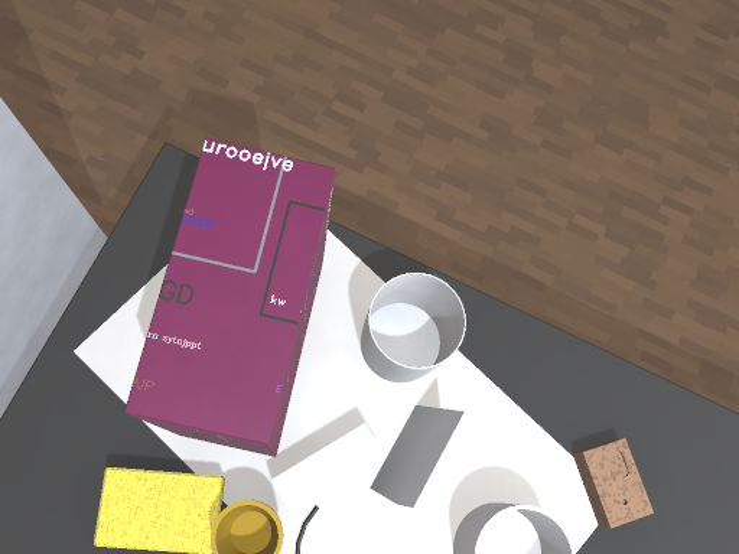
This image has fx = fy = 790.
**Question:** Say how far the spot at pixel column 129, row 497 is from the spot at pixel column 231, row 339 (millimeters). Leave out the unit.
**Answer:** 243

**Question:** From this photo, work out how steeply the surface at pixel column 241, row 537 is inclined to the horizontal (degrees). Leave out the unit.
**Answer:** 1

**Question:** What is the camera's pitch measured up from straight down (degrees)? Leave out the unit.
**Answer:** 16

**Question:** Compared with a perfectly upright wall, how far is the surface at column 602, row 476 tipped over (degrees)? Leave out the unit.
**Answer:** 89

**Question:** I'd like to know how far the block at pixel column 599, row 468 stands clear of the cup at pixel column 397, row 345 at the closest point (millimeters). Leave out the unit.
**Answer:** 146

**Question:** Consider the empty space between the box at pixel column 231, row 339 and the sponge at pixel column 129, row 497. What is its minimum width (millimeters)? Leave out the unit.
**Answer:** 25

